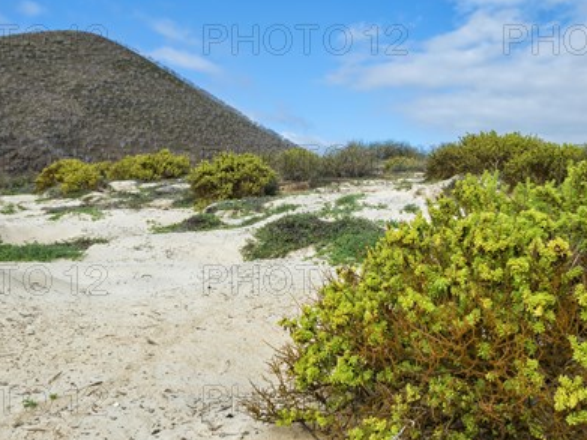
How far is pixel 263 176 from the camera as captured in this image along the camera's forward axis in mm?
18018

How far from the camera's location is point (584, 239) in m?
2.85

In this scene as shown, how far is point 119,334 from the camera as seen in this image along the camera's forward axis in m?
5.79

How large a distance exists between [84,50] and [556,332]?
55.4 meters

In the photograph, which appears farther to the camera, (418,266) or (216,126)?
(216,126)

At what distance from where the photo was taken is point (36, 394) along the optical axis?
4.59 meters

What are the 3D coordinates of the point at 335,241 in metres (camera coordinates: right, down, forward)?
(0.66, 0.33, 9.40)

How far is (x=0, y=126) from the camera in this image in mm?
37458

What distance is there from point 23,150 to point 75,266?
2993cm

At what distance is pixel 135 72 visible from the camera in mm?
51416

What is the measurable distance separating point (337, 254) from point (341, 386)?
5.61m

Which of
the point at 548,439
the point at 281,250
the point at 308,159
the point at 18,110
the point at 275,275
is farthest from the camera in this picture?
the point at 18,110

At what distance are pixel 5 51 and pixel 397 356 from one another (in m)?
53.1

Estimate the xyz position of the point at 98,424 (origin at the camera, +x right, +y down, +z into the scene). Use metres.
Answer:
(-1.23, 1.29, 4.02)

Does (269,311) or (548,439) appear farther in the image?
(269,311)

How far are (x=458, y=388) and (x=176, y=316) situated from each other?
426 centimetres

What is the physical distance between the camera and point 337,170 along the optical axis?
70.2ft

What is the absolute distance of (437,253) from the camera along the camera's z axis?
10.2 feet

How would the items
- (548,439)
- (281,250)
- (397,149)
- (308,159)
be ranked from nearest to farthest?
(548,439) → (281,250) → (308,159) → (397,149)

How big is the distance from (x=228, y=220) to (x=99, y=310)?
6.79 m

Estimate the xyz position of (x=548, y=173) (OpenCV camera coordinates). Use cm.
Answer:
(552, -100, 1265)

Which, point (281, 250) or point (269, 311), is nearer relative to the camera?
point (269, 311)

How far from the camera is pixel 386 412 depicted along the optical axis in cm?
279
